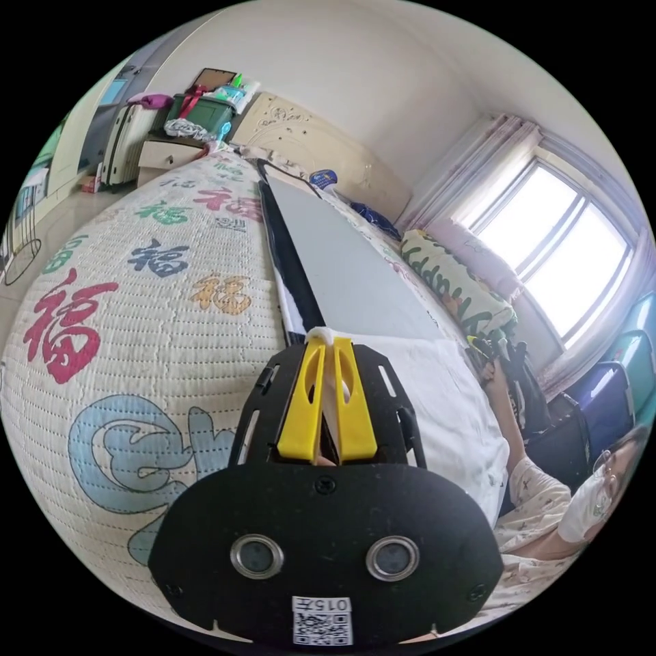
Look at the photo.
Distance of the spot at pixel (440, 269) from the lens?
I'd say 121.8 centimetres.
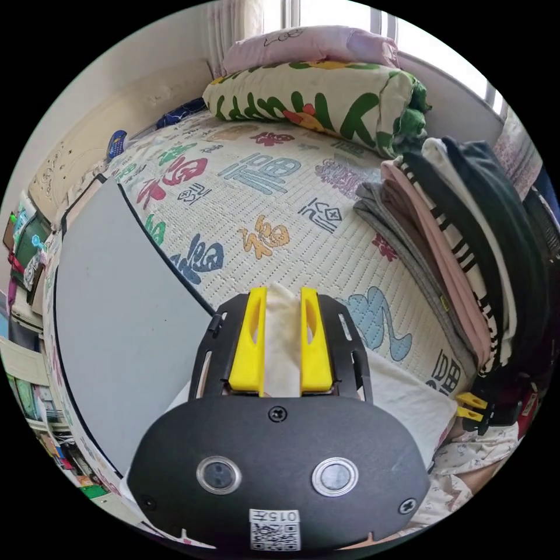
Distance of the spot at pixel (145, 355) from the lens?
I'd say 18.3 centimetres.
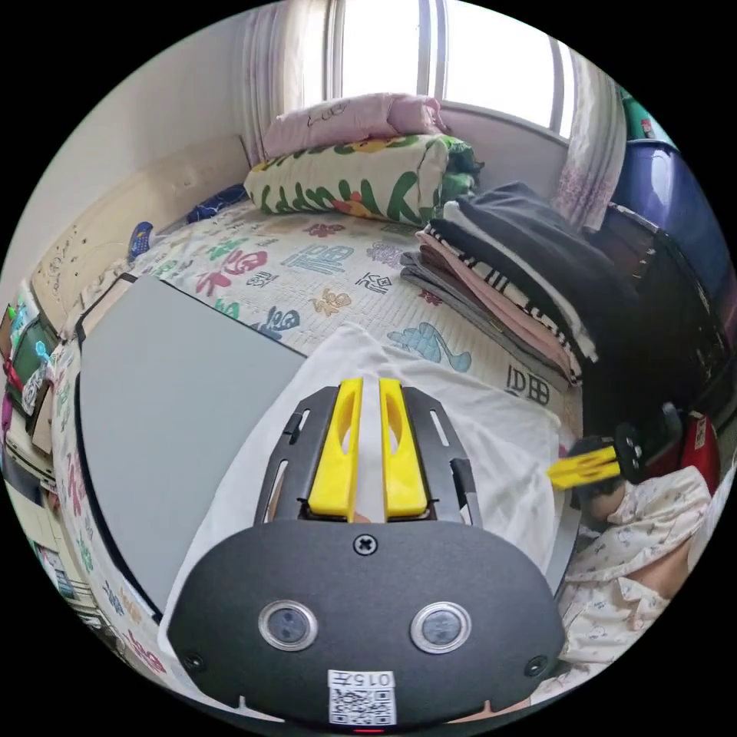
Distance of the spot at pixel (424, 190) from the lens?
I'd say 52.4 centimetres.
